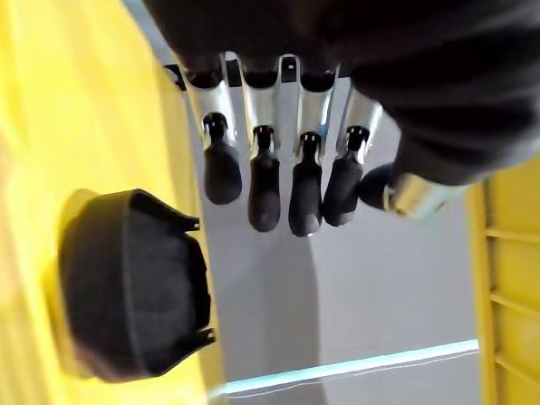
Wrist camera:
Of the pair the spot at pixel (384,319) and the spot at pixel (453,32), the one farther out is the spot at pixel (384,319).
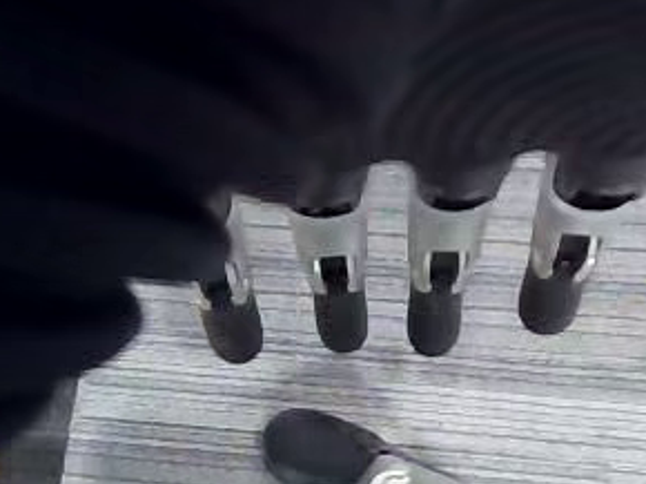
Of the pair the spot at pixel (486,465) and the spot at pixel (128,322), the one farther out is the spot at pixel (486,465).
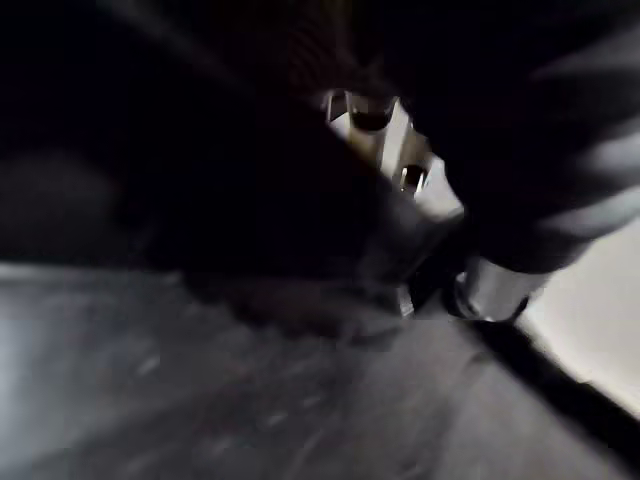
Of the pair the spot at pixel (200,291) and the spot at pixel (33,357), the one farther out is the spot at pixel (200,291).
